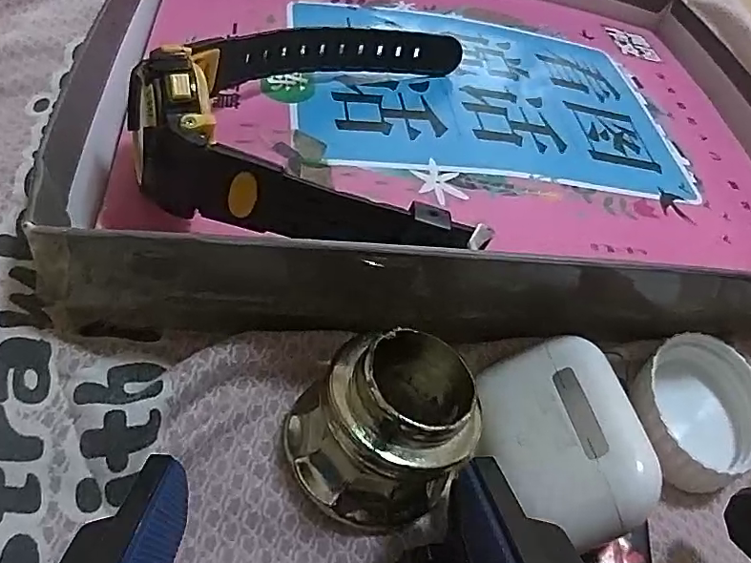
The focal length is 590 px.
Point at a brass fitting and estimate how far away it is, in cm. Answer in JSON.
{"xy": [395, 426], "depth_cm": 11.6}
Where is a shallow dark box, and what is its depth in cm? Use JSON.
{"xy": [433, 287], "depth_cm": 13.8}
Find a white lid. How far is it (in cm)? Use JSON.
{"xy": [710, 406], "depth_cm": 16.3}
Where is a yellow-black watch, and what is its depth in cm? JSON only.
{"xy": [185, 120], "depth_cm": 13.2}
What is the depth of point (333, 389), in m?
0.124
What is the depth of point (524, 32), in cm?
25.9
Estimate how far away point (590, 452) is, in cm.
12.4
